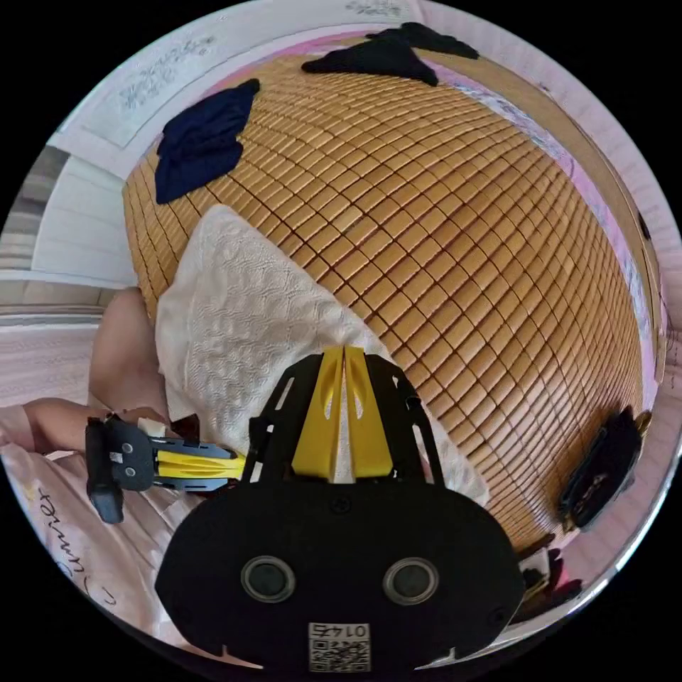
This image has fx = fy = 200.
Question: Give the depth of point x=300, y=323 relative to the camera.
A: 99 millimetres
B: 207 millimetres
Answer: B

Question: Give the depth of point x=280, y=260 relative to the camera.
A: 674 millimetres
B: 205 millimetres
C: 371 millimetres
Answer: B

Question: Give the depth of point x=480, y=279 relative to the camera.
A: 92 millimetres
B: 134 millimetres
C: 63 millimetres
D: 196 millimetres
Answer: D

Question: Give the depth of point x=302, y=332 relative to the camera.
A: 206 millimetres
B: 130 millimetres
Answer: A

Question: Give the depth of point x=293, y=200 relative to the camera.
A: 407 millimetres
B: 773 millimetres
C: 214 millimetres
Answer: C

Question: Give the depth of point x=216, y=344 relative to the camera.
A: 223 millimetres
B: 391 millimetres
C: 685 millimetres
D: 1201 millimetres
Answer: A

